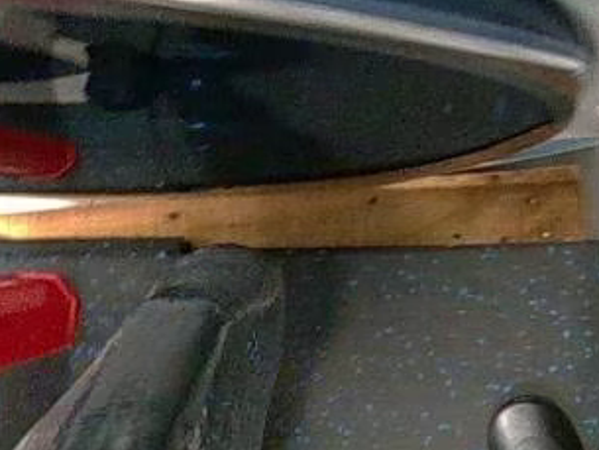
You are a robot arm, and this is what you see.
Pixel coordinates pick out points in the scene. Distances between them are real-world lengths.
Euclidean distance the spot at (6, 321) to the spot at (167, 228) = 0.173m.
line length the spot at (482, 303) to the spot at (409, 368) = 0.079m.
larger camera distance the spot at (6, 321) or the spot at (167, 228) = The spot at (167, 228).
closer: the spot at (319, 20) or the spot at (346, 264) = The spot at (319, 20).
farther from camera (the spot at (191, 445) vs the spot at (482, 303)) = The spot at (482, 303).
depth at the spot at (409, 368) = 0.638m.
